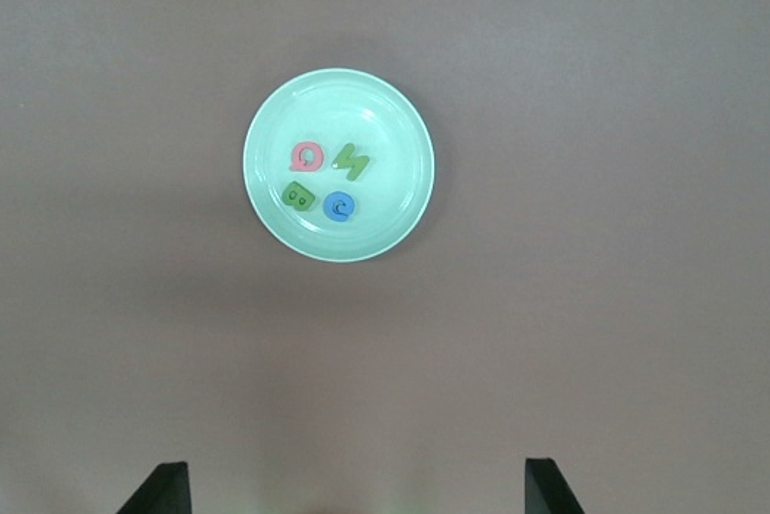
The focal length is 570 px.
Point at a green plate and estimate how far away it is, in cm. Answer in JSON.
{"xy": [338, 146], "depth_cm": 60.0}
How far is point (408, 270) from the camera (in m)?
0.634
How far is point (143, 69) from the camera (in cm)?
59.1
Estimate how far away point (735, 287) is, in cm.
62.2
